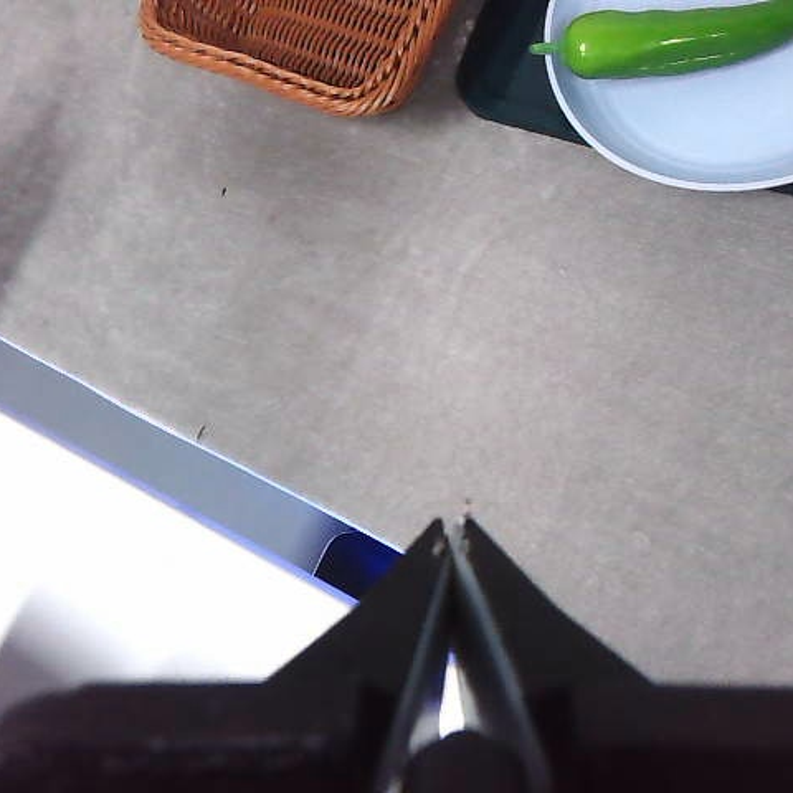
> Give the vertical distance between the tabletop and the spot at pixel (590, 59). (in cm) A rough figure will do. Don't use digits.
four centimetres
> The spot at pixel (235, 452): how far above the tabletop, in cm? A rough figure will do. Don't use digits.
zero centimetres
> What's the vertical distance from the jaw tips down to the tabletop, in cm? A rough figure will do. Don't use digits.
twenty-six centimetres
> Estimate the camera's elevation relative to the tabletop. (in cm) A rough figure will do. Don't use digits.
thirty-eight centimetres
